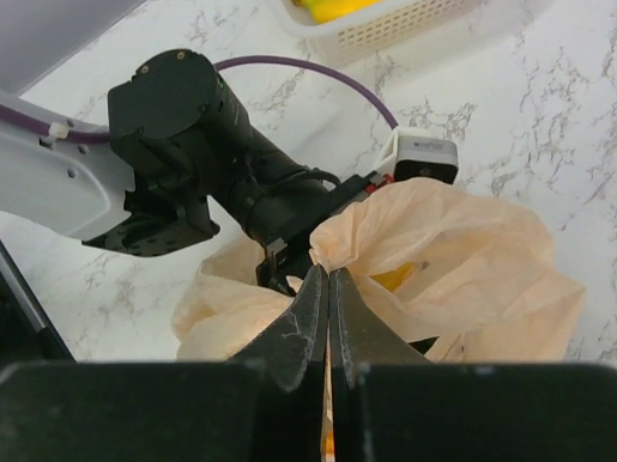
i need the depth for the spot at pixel x=126, y=243
A rough figure will do.
Answer: 0.32 meters.
camera distance: the spot at pixel x=324, y=201 less than the spot at pixel x=460, y=103?
Answer: Yes.
Give me the depth of the spot at pixel x=193, y=220. A rough figure will do.
Answer: About 0.32 meters from the camera.
Tell me which of the spot at pixel x=221, y=133 and the spot at pixel x=545, y=11 is more distant from the lens.
Answer: The spot at pixel x=545, y=11, I'd say.
how far between the spot at pixel x=545, y=11 and the spot at pixel x=221, y=133
A rough figure will do.
Answer: About 0.46 meters.
Give the depth of the spot at pixel x=52, y=284 relative to the camera. A rough figure will do.
Answer: Depth: 0.52 meters.
